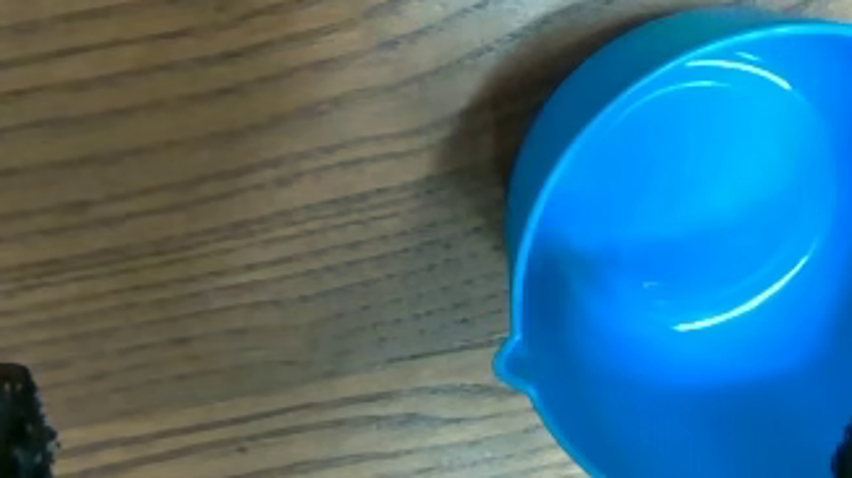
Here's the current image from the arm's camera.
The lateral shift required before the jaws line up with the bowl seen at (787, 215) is 7 cm to the right.
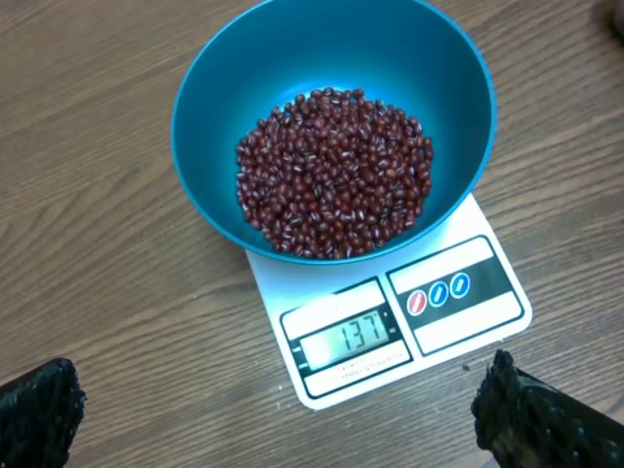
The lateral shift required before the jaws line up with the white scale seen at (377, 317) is 6 cm to the right.
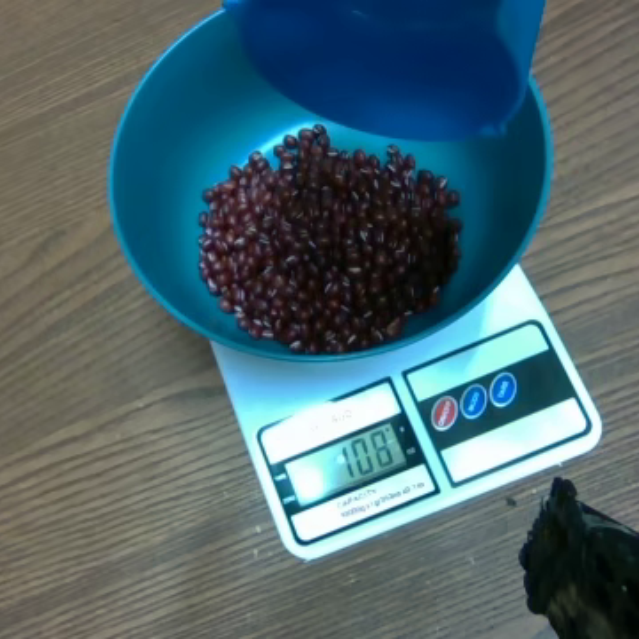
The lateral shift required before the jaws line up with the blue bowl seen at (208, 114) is 3 cm to the left.
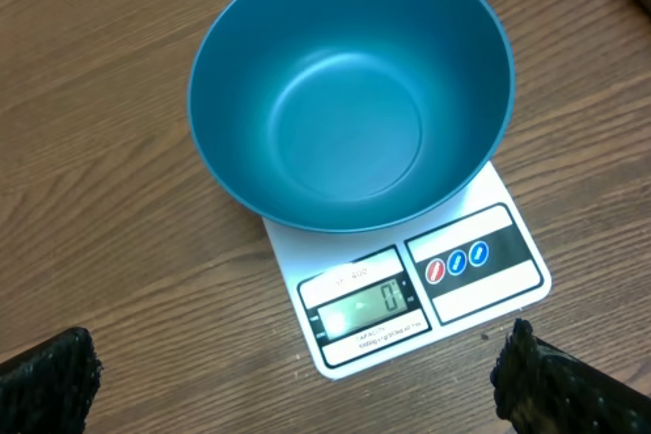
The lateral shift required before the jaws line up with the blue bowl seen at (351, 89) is 3 cm to the right.
